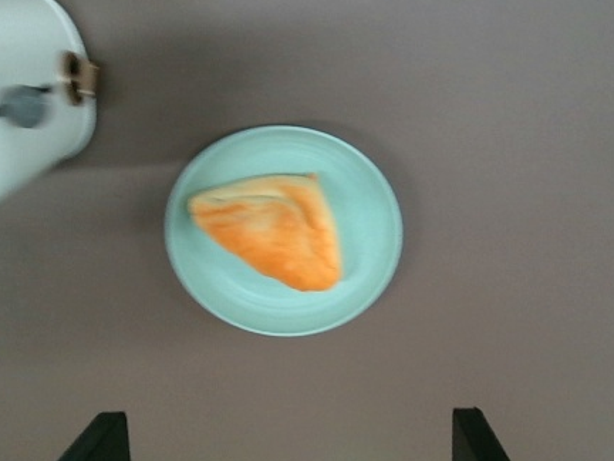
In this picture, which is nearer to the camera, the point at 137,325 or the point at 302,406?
the point at 137,325

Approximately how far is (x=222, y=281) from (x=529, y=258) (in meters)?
0.29

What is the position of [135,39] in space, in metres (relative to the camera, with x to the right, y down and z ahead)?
(-0.133, -0.149, 0.429)

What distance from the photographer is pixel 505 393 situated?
22.52 inches

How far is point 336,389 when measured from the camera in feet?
1.88

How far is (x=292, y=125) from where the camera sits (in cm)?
45.3

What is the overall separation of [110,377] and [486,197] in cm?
41.2

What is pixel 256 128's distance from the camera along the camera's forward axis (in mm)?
456

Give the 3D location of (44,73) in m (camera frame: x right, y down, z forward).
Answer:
(-0.173, -0.104, 0.365)

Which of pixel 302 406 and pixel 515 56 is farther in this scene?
pixel 302 406

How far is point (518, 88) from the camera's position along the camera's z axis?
1.437 ft

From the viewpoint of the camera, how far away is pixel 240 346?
0.55 m

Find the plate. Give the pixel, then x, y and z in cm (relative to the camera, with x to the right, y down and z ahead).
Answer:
[203,261], at (-9.2, 2.7, 49.6)

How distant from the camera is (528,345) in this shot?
1.791 feet

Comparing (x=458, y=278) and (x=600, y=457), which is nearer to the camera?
(x=458, y=278)

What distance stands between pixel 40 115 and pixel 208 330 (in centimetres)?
28.3

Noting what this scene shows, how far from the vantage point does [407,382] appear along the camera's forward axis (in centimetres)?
56.7

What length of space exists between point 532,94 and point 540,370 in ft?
0.95
